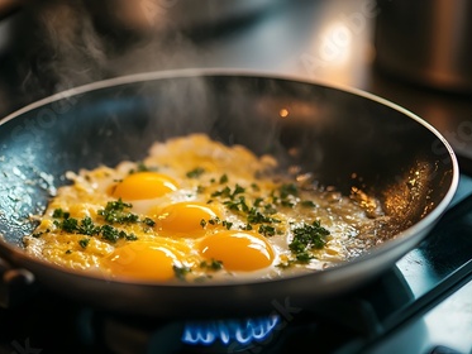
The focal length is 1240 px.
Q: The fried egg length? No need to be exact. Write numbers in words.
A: Twenty centimetres
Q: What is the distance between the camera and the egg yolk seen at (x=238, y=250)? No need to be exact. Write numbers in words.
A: Sixty-seven centimetres
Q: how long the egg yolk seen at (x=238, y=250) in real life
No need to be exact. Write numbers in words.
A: Four centimetres
